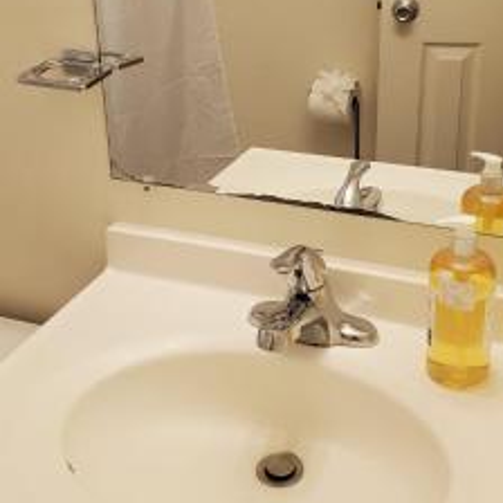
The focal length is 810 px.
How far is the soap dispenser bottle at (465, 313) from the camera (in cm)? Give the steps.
Endpoints: (464, 215), (459, 389)
Actual size: about 19.0 cm
Size in pixels = sqrt((464 - 459)^2 + (389 - 215)^2) = 174 px
Depth = focal length * actual size / size in pixels = 810 * 19.0 / 174 = 88.4 cm
